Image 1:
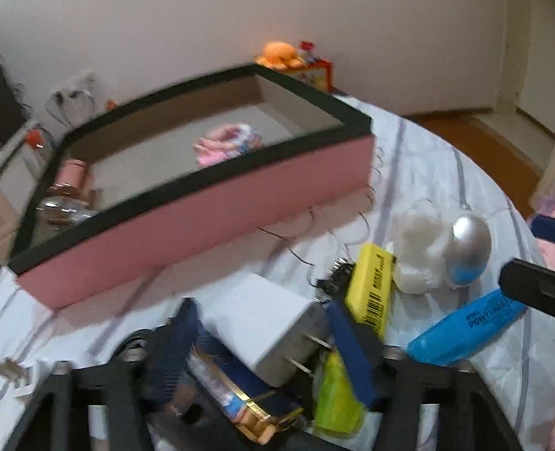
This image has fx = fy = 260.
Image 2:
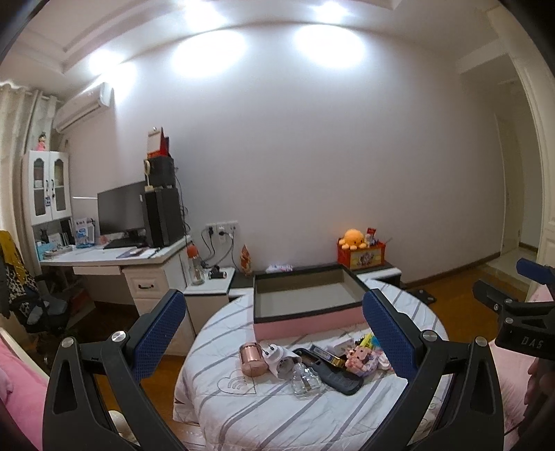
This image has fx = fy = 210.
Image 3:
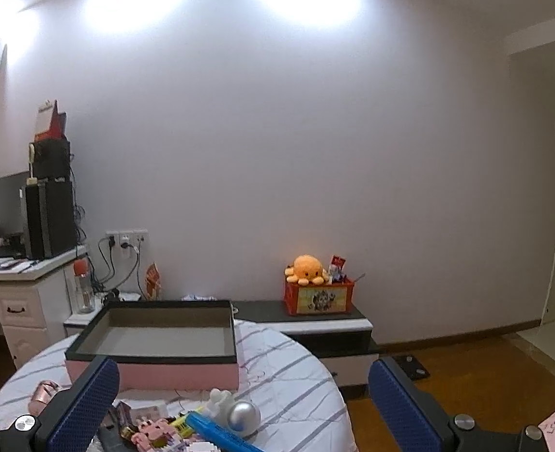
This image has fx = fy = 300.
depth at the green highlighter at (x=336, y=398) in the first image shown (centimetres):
9
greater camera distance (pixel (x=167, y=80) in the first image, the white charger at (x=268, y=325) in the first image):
pixel (x=167, y=80) in the first image
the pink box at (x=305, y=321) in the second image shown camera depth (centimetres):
41
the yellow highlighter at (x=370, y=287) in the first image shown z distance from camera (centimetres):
13
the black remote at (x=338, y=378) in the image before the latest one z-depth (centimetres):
27
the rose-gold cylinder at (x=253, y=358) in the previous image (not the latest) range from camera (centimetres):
32
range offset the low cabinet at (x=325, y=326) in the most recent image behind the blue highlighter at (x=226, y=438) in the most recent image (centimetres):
104
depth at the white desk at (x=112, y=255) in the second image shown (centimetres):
111
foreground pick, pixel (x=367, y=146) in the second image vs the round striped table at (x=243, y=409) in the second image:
round striped table at (x=243, y=409) in the second image
